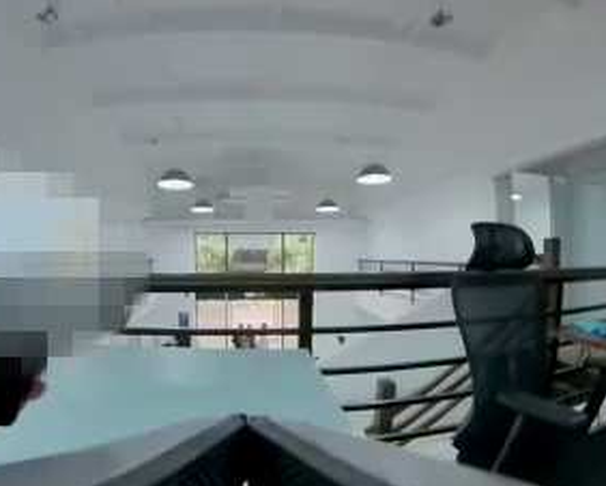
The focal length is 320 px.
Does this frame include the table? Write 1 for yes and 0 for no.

1

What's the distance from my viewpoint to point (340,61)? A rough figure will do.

13ft

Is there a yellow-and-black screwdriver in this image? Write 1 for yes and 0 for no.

0

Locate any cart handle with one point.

not in view

